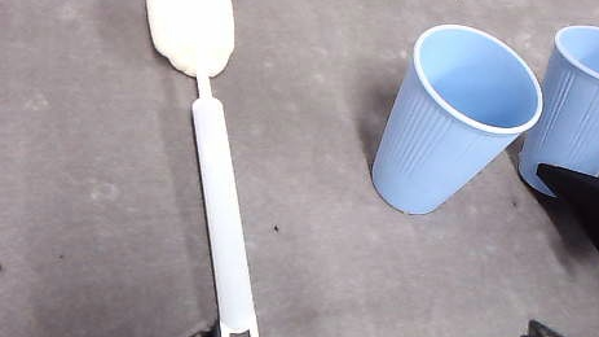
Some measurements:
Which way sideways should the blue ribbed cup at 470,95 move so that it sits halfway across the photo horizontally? left
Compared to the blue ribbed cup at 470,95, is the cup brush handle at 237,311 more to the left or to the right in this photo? left
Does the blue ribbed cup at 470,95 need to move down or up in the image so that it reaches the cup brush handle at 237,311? down
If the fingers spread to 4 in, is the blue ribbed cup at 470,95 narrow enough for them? Yes.
